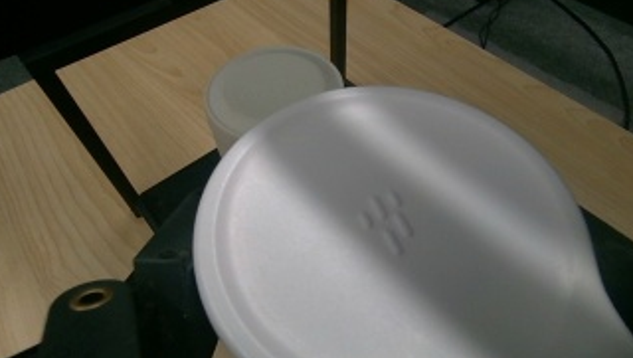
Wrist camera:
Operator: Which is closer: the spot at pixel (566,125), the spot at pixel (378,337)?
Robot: The spot at pixel (378,337)
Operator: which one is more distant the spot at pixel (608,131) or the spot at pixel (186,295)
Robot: The spot at pixel (608,131)
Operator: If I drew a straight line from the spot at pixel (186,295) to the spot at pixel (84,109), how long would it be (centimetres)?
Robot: 37.4cm
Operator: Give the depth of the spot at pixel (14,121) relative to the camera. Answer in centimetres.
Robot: 38.0cm
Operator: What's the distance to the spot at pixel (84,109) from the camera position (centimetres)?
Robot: 38.7cm
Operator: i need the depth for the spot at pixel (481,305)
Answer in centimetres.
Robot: 6.4cm
